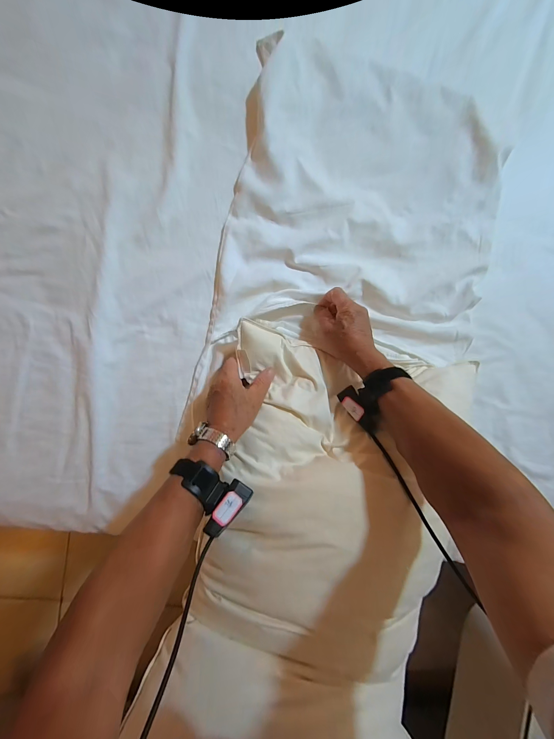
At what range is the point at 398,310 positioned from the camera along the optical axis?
534mm

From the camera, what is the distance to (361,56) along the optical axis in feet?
1.647

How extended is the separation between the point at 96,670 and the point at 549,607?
35.0 centimetres

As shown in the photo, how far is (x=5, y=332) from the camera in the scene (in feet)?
1.550

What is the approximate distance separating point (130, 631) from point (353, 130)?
2.570 ft

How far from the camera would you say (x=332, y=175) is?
1.688 feet

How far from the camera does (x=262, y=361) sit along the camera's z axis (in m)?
0.453

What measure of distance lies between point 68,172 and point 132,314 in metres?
0.259

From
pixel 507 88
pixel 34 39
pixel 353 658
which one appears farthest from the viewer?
pixel 507 88

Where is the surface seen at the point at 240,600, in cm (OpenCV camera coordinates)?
(-4.9, 31.1, 37.4)

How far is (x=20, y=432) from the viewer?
487 mm

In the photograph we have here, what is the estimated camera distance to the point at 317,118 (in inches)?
19.80

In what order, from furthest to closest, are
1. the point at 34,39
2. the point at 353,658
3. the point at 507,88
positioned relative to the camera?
the point at 507,88 → the point at 34,39 → the point at 353,658

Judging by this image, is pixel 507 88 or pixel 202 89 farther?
pixel 507 88

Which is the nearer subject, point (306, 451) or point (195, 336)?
point (306, 451)

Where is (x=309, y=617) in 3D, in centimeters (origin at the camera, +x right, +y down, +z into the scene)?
(4.1, 31.0, 34.7)

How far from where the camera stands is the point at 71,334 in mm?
483

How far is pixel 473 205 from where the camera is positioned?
53.7 cm

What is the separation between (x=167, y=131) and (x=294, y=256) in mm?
308

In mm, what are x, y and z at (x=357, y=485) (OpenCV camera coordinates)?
(106, 153, 366)

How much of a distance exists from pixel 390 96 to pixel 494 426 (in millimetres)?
676

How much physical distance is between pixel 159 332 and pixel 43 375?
20.9cm
